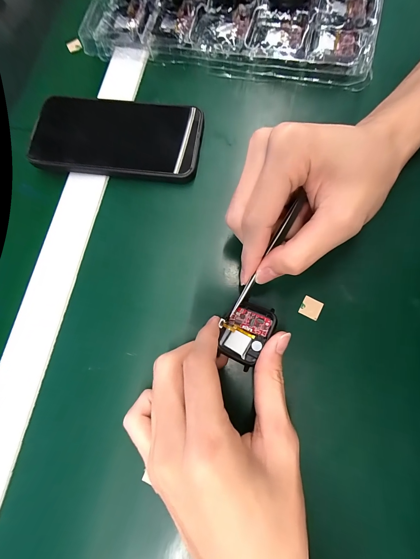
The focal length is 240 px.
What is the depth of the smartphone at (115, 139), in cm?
23.1
